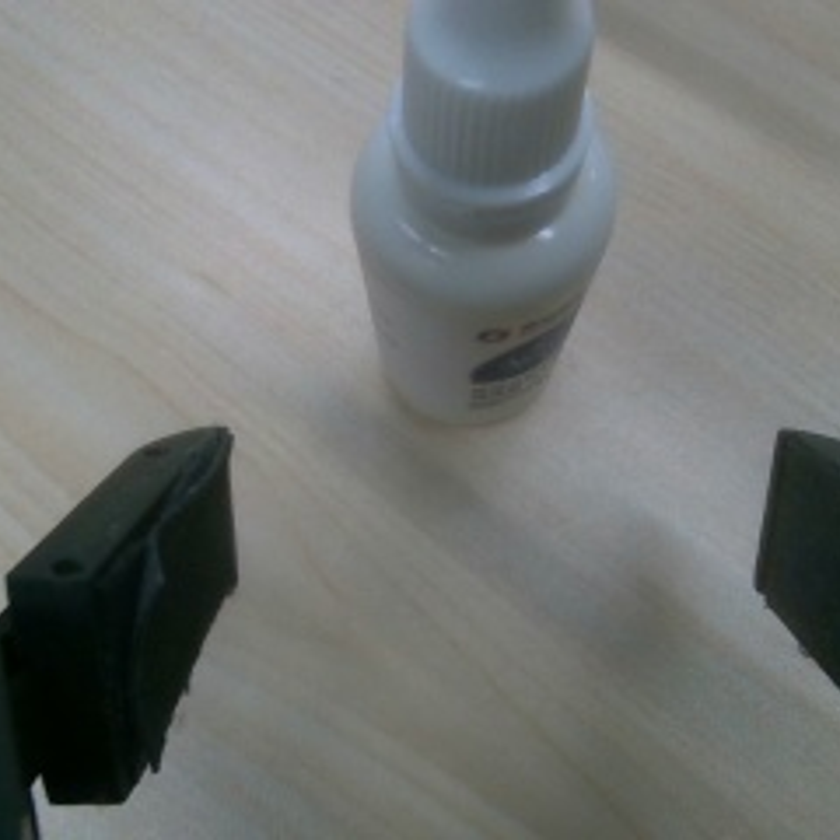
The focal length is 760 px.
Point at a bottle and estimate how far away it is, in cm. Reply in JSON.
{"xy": [488, 225], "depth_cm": 7.5}
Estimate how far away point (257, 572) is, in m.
0.125
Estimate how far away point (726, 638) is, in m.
0.121
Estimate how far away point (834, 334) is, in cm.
13.4
